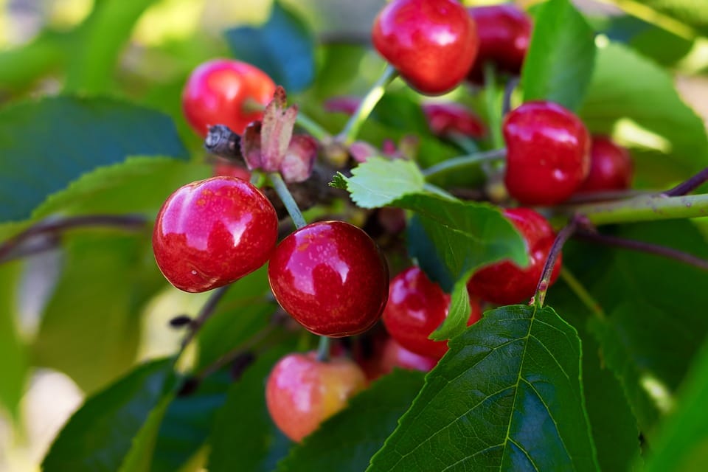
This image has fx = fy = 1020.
[request] open gripper how much for the cherry seen at (x=213, y=233)?
[reply] roughly 20 mm
[request] please estimate depth for the green stem seen at (x=464, y=161)
[reply] roughly 217 mm
[request] I'd like the distance from the camera to the cherry seen at (x=213, y=233).
[reply] roughly 160 mm
